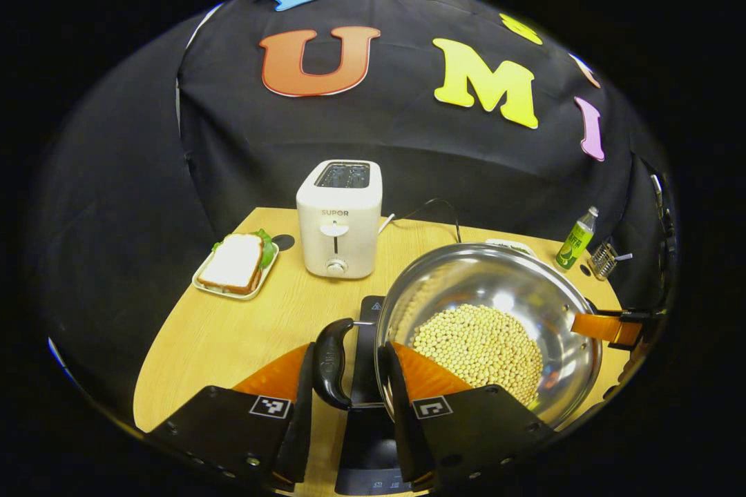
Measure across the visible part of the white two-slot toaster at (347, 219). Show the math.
Physical size ~ 11.0 cm
Endpoints: (298, 219), (380, 219)
Apparent size = 380 - 298 = 82 px
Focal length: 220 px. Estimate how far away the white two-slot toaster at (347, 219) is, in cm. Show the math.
Distance from the camera = focal length * physical size / apparent size = 220 * 11.0 / 82 = 29.5 cm
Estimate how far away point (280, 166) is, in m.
0.51
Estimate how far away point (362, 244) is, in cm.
31.0
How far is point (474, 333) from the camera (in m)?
0.19
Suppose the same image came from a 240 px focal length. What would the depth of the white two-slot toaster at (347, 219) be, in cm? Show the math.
Distance from the camera = focal length * physical size / apparent size = 240 * 11.0 / 82 = 32.2 cm
